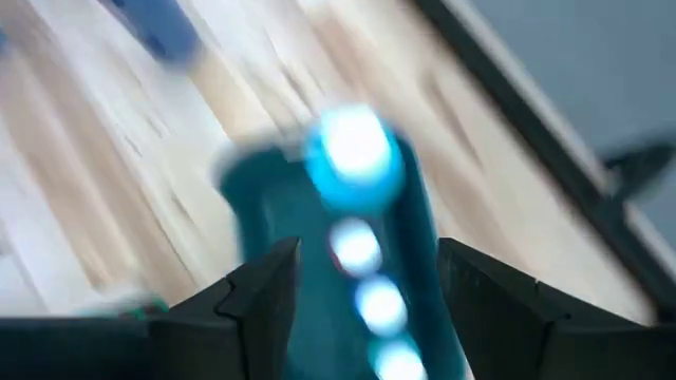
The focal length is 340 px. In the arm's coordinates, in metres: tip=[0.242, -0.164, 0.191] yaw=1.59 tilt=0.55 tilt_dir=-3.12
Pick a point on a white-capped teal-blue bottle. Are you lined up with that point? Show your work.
White-capped teal-blue bottle: at (353, 159)
Where the gripper would land: (350, 255)
Offset right in the image ≈ -0.004 m
Offset up in the image ≈ 0.040 m
Image right, in the arm's axes = (cos(yaw), sin(yaw)) = (cos(1.59), sin(1.59)) = (-0.019, 1.000)
Image up, in the arm's axes = (-sin(yaw), cos(yaw)) = (-1.000, -0.019)
Move = offset right × image right + offset up × image up = -0.004 × (-0.019, 1.000) + 0.040 × (-1.000, -0.019) = (-0.040, -0.005) m
Goal = tip + move = (0.242, -0.164) + (-0.040, -0.005) = (0.202, -0.169) m
Distance to move = √((-0.040)² + (-0.005)²) = 0.040 m
Lined up (within 0.02 m)? 0.040 ≥ 0.02, so no
